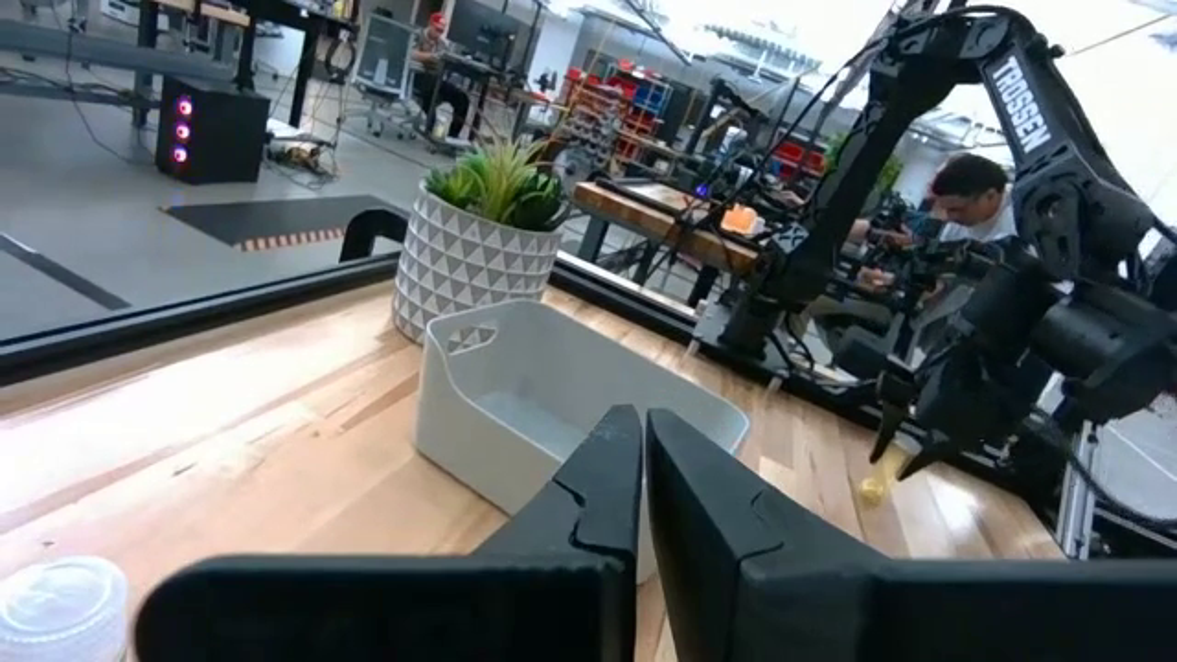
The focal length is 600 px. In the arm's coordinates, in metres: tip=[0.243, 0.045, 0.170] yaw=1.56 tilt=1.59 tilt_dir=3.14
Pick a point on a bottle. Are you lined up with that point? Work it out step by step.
Bottle: at (63, 596)
Spot straight below the gripper: below the image
Error right in the image ≈ -0.129 m
Error up in the image ≈ 0.039 m
Image right, in the arm's axes = (cos(yaw), sin(yaw)) = (cos(1.56), sin(1.56)) = (0.011, 1.000)
Image up, in the arm's axes = (-sin(yaw), cos(yaw)) = (-1.000, 0.011)
Move = error right * image right + error up * image up = -0.129 * (0.011, 1.000) + 0.039 * (-1.000, 0.011) = (-0.040, -0.129) m
Target = tip + move = (0.243, 0.045) + (-0.040, -0.129) = (0.203, -0.084) m
Length of the move = sqrt((-0.040)^2 + (-0.129)^2) = 0.135 m
Lined up (within 0.02 m)? 0.135 >= 0.02, so no
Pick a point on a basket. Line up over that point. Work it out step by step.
Basket: at (525, 376)
Spot straight below the gripper: below the image
Error right in the image ≈ -0.019 m
Error up in the image ≈ 0.349 m
Image right, in the arm's axes = (cos(yaw), sin(yaw)) = (cos(1.56), sin(1.56)) = (0.011, 1.000)
Image up, in the arm's axes = (-sin(yaw), cos(yaw)) = (-1.000, 0.011)
Move = error right * image right + error up * image up = -0.019 * (0.011, 1.000) + 0.349 * (-1.000, 0.011) = (-0.349, -0.015) m
Target = tip + move = (0.243, 0.045) + (-0.349, -0.015) = (-0.106, 0.030) m
Length of the move = sqrt((-0.349)^2 + (-0.015)^2) = 0.349 m
Lined up to begin with (within 0.02 m)? 0.349 >= 0.02, so no
